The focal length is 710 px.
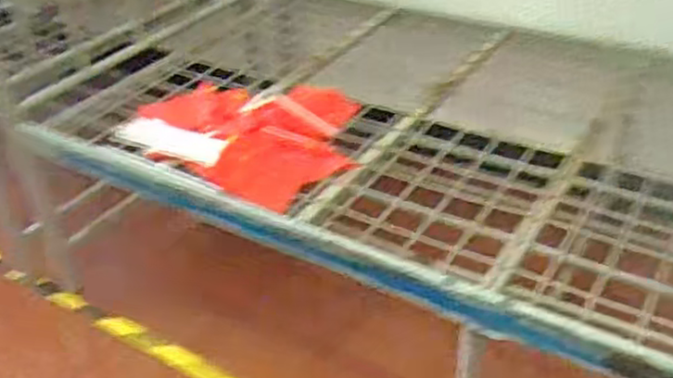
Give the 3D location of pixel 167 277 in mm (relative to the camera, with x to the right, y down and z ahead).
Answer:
(-416, 218, 1740)

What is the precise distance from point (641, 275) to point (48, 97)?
1.303 metres

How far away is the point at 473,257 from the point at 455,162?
259 mm

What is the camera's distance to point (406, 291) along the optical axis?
0.998 metres

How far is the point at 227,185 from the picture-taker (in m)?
1.191

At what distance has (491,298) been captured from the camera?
932mm

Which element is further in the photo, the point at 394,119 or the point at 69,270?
the point at 69,270

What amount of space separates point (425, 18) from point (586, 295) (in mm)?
962

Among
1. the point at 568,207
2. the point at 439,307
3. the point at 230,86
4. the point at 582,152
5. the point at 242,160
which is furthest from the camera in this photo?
the point at 230,86

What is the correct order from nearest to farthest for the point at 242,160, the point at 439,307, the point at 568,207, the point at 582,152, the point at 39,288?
the point at 439,307 < the point at 568,207 < the point at 242,160 < the point at 582,152 < the point at 39,288

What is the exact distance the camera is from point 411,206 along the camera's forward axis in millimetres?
1152

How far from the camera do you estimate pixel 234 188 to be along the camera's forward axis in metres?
1.190

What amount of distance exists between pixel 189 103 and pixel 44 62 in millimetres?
393

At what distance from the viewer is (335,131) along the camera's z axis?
129.9 centimetres

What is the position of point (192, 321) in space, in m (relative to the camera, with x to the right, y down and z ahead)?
(-0.359, 0.331, 1.760)

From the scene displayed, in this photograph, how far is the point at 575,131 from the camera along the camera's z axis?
135.5 cm

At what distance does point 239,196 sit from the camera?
1.178 meters

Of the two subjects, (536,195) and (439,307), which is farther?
(536,195)

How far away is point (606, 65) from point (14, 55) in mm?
1276

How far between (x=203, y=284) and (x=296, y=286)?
23.1cm

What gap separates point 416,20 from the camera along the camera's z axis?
1.718 m

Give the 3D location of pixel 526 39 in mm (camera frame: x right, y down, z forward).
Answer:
(412, -325, 1536)

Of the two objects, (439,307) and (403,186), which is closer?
(439,307)
